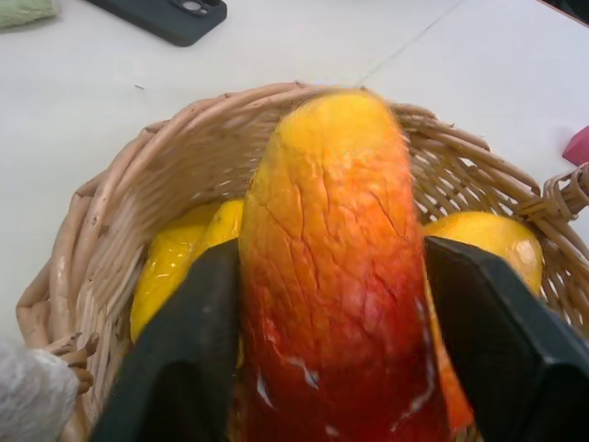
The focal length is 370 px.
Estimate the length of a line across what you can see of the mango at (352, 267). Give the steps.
Physical span: about 4.1 cm
Edge pixels: (241, 271), (424, 265)
Span in pixels = sqrt((424 - 241)^2 + (271 - 265)^2) = 183 px
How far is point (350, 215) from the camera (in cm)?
7.5
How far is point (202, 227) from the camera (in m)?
0.179
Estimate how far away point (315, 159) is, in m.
0.078
